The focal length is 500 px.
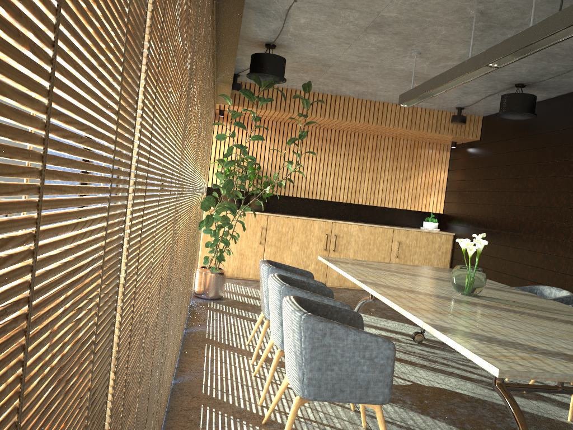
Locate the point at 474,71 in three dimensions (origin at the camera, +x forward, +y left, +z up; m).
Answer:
(4.42, -1.67, 1.27)

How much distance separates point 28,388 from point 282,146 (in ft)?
30.9

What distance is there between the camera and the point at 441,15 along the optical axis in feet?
15.7

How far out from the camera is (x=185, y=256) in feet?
12.5

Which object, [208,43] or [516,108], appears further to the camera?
[516,108]

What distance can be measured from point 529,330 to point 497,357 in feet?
2.81

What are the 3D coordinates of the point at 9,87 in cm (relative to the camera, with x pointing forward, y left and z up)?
(41, 23, 11)

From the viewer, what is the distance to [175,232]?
2.53 meters

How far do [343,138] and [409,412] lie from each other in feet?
22.3

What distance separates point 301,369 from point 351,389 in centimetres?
32

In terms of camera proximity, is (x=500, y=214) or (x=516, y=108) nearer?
(x=516, y=108)

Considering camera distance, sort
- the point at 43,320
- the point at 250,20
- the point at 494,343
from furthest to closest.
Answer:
the point at 250,20
the point at 494,343
the point at 43,320

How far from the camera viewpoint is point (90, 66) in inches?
25.6

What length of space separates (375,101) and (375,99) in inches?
6.6

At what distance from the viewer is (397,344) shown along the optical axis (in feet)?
19.5

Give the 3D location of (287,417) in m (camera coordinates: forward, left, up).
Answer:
(3.60, -0.01, -1.47)

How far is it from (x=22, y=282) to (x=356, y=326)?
3.19 metres

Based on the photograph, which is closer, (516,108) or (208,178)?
(516,108)

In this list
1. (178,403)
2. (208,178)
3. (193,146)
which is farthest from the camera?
(208,178)

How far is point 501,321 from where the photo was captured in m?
3.28

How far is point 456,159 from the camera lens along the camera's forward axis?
395 inches

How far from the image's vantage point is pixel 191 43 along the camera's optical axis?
2236 millimetres

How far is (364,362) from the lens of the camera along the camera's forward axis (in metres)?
2.89
